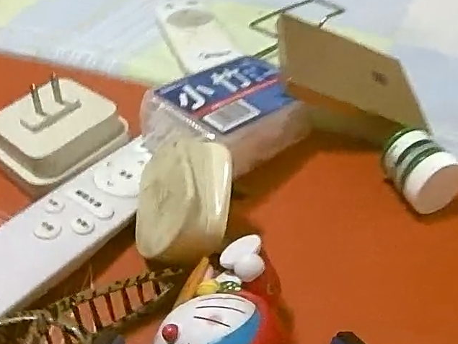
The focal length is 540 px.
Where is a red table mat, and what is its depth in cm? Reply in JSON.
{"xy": [445, 292], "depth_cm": 22.4}
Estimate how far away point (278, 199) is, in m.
0.26
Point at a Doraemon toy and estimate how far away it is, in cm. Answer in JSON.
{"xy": [214, 342], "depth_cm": 15.6}
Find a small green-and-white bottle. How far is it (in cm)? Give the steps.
Location: (420, 162)
Edge pixels: (389, 138), (451, 200)
Apparent size = √((451 - 389)² + (200 - 138)²) = 88 px
Actual size ≈ 4.3 cm
Distance = focal length × actual size / apparent size = 540 × 4.3 / 88 = 26.4 cm
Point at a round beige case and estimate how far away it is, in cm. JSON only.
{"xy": [185, 198], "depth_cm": 20.8}
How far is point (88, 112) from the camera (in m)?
0.27
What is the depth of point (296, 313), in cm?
21.8
